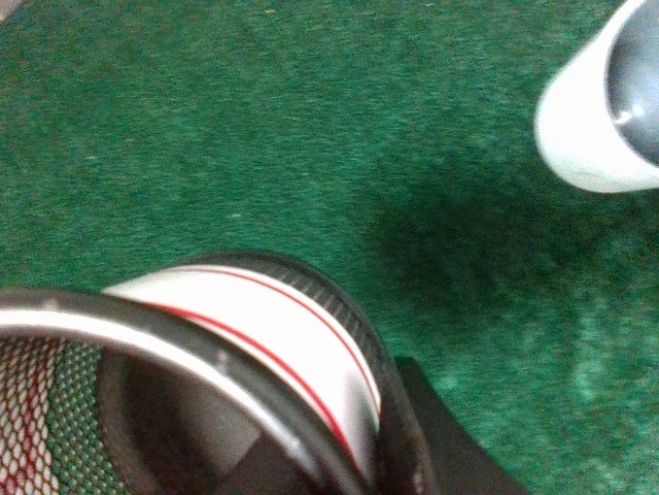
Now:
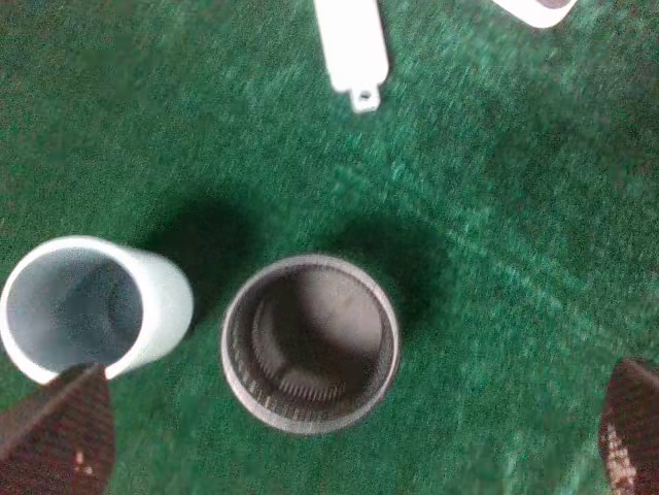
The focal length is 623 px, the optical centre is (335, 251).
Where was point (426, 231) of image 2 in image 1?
out of view
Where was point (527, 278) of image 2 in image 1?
out of view
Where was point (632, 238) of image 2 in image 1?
out of view
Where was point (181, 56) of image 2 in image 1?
out of view
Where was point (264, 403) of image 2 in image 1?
out of view
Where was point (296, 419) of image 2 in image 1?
out of view
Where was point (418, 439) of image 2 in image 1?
out of view
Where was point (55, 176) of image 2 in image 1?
out of view
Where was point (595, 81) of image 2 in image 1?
out of view
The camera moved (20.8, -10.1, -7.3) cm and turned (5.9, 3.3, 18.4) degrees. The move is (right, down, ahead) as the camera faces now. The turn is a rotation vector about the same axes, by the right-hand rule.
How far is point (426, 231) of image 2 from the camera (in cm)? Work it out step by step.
Same point in image 1: out of view, so can't triangulate
Depth by eye ≈ 40.1 cm
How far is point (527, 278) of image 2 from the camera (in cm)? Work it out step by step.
Same point in image 1: out of view, so can't triangulate
Depth by eye ≈ 39.9 cm
